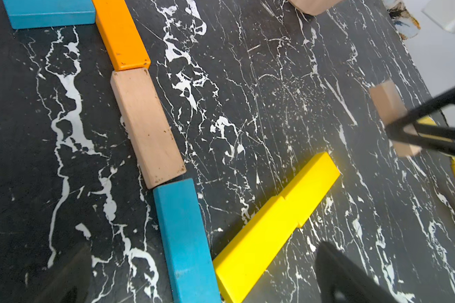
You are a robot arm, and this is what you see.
**I'm trying to aim at the longer teal block near (196,295) — tell me the sideways and up/down shift. [centimetres]**
0.5 centimeters to the left and 7.8 centimeters down to line up with the longer teal block near (196,295).

**Can you confirm the jaws are lined up with the long yellow block near (244,258) to within 4 centimeters?**
No

**how far sideways is the tan block near (162,165) from the tool tip
[centimetres]**
It's 3.2 centimeters to the left.

**Is the gripper going to be short of the tan block near (162,165) even after moving 6 centimeters in the direction it points?**
Yes

**How deep is the longer teal block near (196,295) relative to the fingertips, in the gripper's pointing direction? [centimetres]**
The longer teal block near (196,295) is 2.7 centimeters ahead.

